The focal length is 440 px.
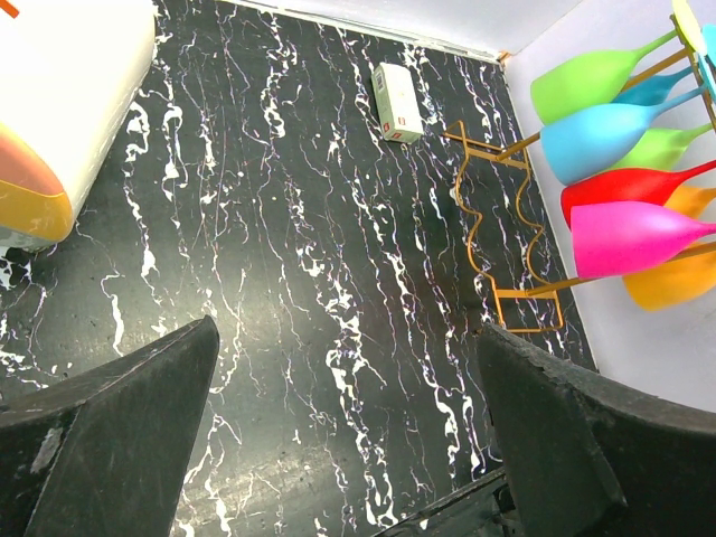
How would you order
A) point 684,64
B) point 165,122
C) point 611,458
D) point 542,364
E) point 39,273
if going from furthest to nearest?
point 684,64 > point 165,122 > point 39,273 > point 542,364 > point 611,458

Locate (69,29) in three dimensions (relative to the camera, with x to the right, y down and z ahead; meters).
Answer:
(-0.161, -0.139, 0.248)

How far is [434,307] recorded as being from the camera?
2.067 ft

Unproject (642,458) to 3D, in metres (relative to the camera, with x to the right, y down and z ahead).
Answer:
(0.043, 0.027, 0.063)

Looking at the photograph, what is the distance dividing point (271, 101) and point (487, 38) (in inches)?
20.76

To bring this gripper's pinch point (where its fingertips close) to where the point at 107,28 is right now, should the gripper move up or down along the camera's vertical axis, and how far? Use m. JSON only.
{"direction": "up", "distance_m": 0.174}

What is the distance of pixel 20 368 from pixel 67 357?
0.035 meters

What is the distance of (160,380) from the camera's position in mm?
105

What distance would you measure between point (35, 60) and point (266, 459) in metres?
0.390

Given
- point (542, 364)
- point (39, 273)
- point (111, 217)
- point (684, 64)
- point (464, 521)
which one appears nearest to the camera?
point (542, 364)

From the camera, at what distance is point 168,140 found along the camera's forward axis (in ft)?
1.617

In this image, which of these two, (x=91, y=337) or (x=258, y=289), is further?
(x=258, y=289)

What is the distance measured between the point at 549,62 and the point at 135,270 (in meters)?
0.859

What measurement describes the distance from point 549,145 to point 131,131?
1.588ft

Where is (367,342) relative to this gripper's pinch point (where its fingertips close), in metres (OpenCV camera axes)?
(0.024, 0.071, 0.408)

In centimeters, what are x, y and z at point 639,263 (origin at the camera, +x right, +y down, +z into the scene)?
(28.7, -0.8, 43.1)

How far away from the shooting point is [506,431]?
119 mm

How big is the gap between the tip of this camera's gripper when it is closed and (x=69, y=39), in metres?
0.241

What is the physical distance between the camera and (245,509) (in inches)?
17.04

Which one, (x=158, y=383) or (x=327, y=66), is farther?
(x=327, y=66)

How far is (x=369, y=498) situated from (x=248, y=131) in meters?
0.465

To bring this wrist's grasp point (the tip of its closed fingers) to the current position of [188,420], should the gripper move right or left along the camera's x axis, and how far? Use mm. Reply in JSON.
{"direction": "left", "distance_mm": 44}

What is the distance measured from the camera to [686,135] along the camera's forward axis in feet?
1.779

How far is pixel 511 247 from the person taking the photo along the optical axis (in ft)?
2.483

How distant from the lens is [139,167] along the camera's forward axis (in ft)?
1.534

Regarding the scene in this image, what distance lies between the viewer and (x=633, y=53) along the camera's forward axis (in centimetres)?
49.8

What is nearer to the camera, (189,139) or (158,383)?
(158,383)
